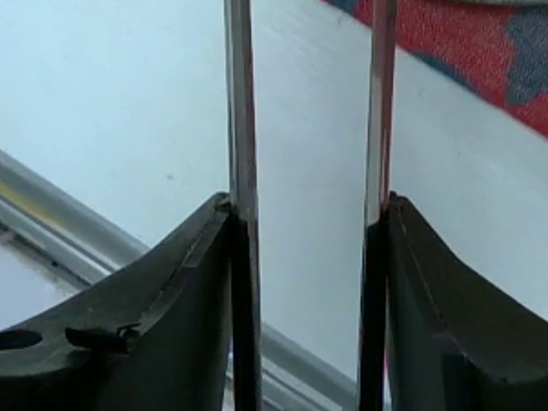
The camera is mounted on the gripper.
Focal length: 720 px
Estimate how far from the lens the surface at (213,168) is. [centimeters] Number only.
30.3
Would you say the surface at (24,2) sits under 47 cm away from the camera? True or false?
true
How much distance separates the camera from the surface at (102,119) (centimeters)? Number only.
31.2
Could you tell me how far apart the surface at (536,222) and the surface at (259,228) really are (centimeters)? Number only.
11.3
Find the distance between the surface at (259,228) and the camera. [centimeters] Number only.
30.6
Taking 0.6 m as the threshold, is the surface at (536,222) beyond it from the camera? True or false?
false
